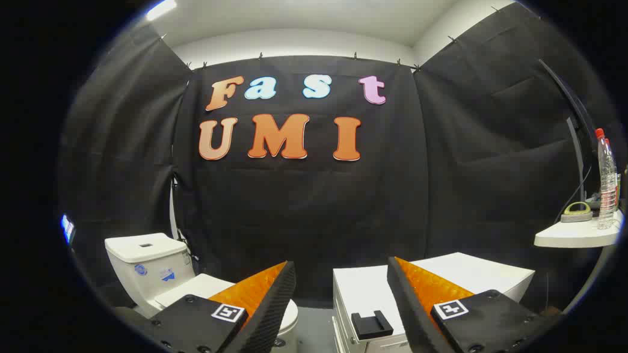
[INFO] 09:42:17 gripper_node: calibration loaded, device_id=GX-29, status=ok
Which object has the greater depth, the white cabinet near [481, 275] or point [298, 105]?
point [298, 105]
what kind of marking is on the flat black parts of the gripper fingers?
black and white square tags
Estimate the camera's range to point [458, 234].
approx. 3.0 feet
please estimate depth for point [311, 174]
approx. 3.9 feet
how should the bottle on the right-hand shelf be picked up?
gently around its body, kept upright
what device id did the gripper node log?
GX-29
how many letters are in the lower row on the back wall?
three
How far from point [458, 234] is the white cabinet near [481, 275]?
approx. 2.2 feet
